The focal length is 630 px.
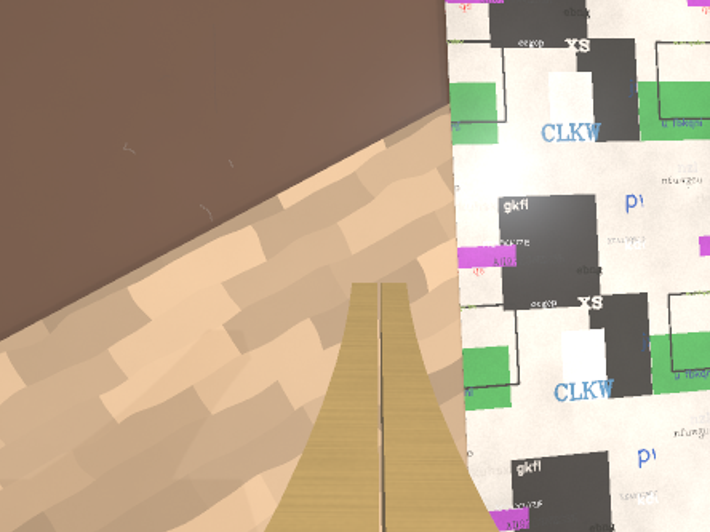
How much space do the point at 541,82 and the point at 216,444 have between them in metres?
0.177

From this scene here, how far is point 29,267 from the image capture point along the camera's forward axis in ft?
0.710

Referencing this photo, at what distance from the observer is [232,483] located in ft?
0.729

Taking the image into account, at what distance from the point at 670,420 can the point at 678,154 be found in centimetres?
10.4

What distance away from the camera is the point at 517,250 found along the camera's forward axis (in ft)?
0.767

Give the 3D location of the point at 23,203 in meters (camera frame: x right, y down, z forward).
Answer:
(-0.111, -0.021, 0.216)

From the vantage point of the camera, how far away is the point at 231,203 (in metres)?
0.224

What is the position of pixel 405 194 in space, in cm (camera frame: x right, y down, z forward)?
(1.8, -2.6, 22.9)

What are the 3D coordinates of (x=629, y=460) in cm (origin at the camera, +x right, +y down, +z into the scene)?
(10.5, 7.5, 23.9)

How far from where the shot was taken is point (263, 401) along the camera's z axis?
224mm

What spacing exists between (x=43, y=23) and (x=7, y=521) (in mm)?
167

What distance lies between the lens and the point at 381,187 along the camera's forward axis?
0.228 metres

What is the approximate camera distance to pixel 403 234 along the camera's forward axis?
0.752 ft

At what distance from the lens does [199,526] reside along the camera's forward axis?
221 mm

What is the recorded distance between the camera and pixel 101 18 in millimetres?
219
